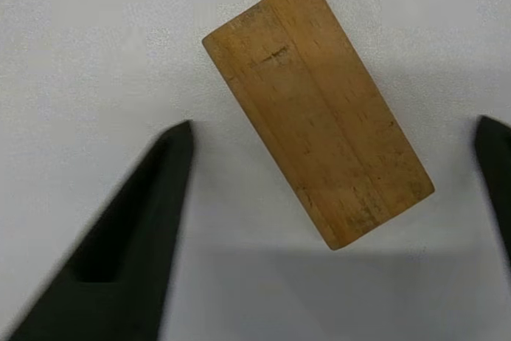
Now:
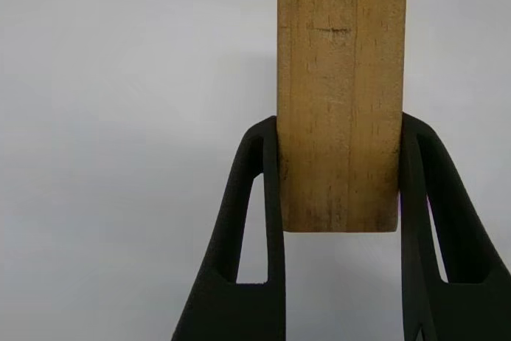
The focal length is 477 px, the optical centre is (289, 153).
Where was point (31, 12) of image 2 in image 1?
out of view
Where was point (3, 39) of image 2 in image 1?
out of view
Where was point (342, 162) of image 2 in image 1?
moved
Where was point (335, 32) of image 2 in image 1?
moved
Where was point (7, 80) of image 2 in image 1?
out of view
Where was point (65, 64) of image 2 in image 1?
out of view
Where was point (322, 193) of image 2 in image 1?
moved
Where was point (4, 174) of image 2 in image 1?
out of view
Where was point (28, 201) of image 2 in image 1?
out of view
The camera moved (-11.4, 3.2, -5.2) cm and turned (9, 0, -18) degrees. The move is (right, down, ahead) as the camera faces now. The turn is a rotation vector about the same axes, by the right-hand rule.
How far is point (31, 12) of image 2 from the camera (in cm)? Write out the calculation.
Match in image 1: out of view, so can't triangulate
Depth by eye ≈ 19.2 cm
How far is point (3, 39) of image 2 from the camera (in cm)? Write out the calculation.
Match in image 1: out of view, so can't triangulate
Depth by eye ≈ 19.2 cm
